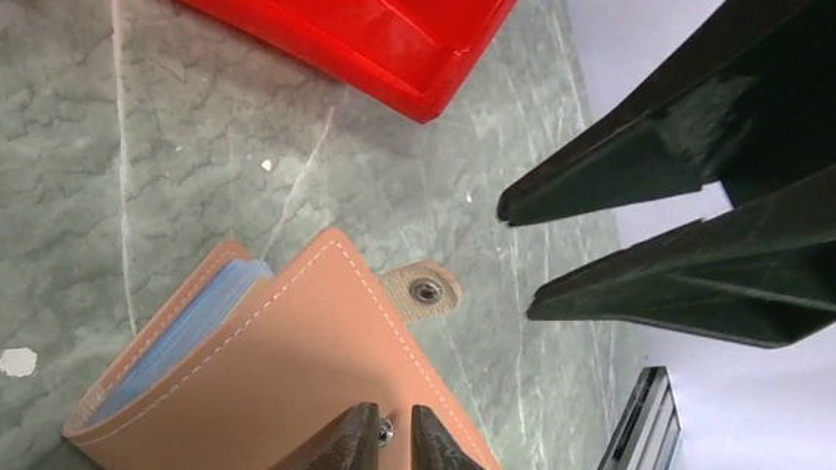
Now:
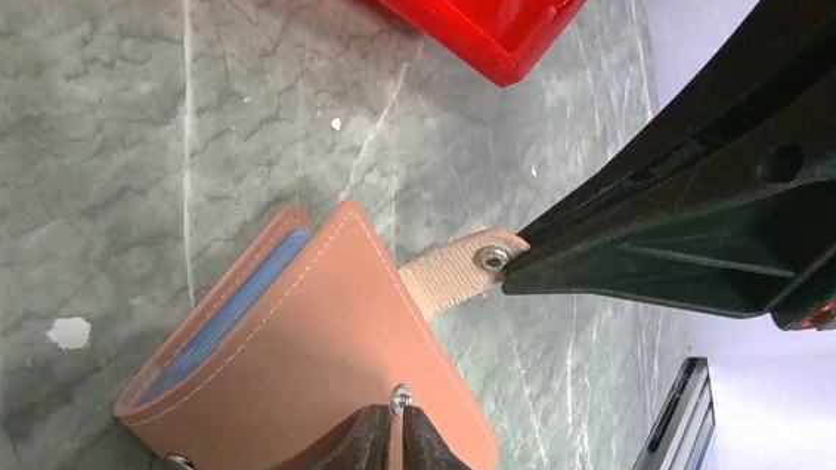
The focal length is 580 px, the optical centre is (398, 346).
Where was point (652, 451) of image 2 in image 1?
[617, 458]
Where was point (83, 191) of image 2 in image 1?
[26, 236]
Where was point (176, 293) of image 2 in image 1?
[118, 323]
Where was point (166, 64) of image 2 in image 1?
[100, 121]
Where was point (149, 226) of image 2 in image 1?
[90, 265]
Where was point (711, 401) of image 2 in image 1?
[674, 408]
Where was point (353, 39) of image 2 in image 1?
[280, 89]
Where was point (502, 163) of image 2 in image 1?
[436, 192]
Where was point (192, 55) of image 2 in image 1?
[125, 112]
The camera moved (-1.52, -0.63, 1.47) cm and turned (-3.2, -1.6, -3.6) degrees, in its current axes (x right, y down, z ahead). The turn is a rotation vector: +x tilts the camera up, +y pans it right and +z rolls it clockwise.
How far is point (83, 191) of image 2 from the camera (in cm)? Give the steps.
Match in image 1: (26, 236)
Lens distortion: small
Without the rotation = (26, 236) rotated by (3.2, 1.6, 3.6) degrees = (52, 182)
Disparity in x = 52 - 83 = -31 px
Pixels from centre = 52 - 398 = -346 px
Depth = (focal length * move right - pixels from centre * move ahead) / disparity = (580 * (-1.52) - (-346) * 1.47) / (-31) = (-881.6 - (-508.62)) / (-31) = -372.98 / (-31) = 12.0 cm
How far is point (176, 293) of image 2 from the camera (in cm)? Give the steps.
Match in image 1: (118, 323)
Lens distortion: small
Without the rotation = (118, 323) rotated by (3.2, 1.6, 3.6) degrees = (139, 274)
Disparity in x = 139 - 176 = -37 px
Pixels from centre = 139 - 398 = -259 px
Depth = (focal length * move right - pixels from centre * move ahead) / disparity = (580 * (-1.52) - (-259) * 1.47) / (-37) = (-881.6 - (-380.73)) / (-37) = -500.87 / (-37) = 13.5 cm
